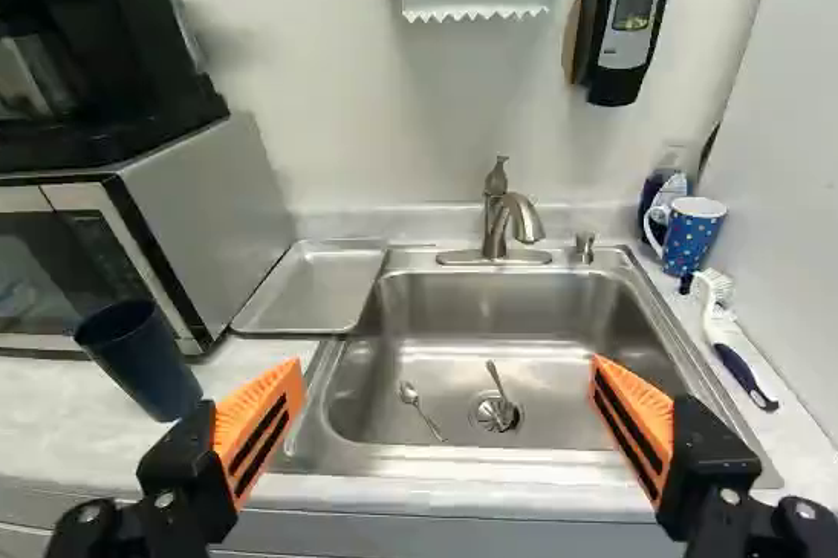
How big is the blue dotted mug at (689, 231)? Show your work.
Real size ≈ 12.5 cm
Opposite edges: (678, 200), (701, 261)
Apparent size = √((701 - 678)² + (261 - 200)²) = 65 px
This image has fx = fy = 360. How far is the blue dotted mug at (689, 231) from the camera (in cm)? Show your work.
Distance = focal length · real size / apparent size = 360 · 12.5 / 65 = 69.2 cm
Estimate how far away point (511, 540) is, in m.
0.47
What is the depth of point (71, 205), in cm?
43.2
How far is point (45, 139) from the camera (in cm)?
44.7
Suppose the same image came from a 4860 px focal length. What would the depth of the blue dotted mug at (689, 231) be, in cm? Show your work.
Distance = focal length · real size / apparent size = 4860 · 12.5 / 65 = 934.6 cm
